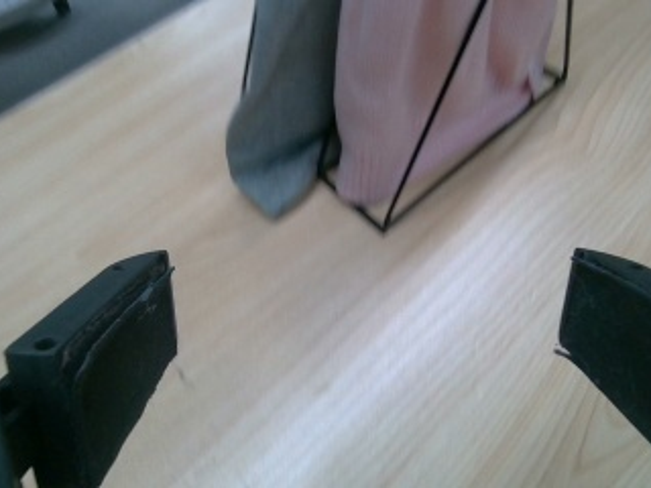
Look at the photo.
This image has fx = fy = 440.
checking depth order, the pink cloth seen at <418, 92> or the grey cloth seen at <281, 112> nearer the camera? the pink cloth
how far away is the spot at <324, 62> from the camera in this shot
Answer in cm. 25.2 cm
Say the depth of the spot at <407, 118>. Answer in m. 0.237 m
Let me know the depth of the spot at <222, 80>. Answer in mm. 368 mm
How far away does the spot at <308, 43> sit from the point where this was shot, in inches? 9.3 in
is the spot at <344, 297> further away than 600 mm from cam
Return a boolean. false
